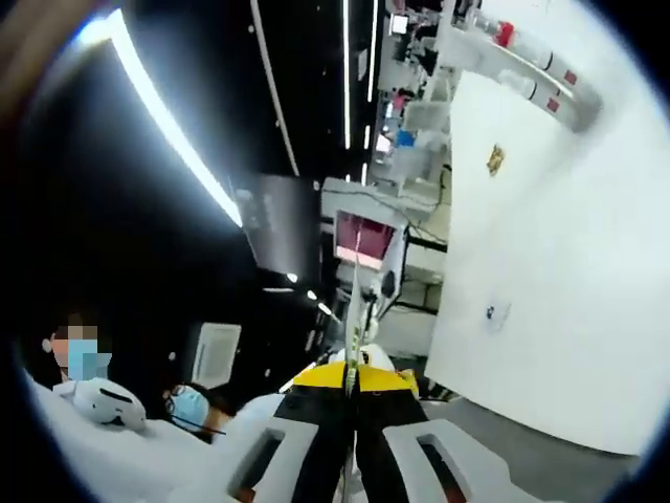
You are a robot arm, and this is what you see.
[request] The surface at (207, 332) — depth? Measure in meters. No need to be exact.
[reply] 2.09 meters
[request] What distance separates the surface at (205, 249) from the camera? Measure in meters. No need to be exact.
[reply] 2.08 meters
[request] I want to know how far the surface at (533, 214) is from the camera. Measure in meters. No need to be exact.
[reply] 0.23 meters
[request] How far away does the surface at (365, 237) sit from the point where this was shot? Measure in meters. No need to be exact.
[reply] 0.83 meters
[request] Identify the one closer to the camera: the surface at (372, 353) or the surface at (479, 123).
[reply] the surface at (372, 353)
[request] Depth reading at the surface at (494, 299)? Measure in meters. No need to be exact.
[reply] 0.30 meters
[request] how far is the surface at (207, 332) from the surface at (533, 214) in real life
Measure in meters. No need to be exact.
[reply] 2.79 meters
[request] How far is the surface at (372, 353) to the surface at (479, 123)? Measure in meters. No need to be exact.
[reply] 0.63 meters
